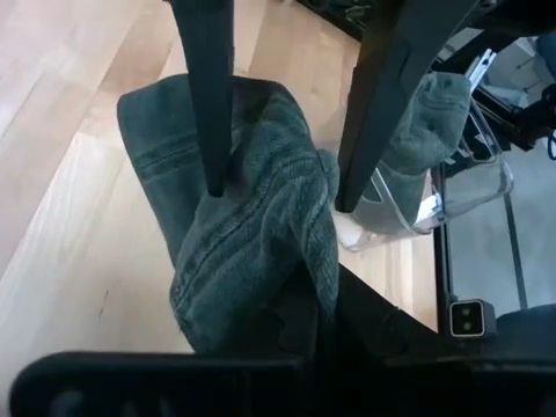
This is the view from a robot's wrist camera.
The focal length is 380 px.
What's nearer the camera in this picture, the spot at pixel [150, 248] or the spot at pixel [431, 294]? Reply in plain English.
That's the spot at pixel [150, 248].
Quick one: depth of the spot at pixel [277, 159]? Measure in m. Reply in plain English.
I'd say 0.111m.
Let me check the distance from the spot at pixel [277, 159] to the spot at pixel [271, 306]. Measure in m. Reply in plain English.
They're about 0.050m apart.
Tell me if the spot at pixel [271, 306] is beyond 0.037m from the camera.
yes
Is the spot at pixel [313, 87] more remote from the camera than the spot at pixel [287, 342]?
yes
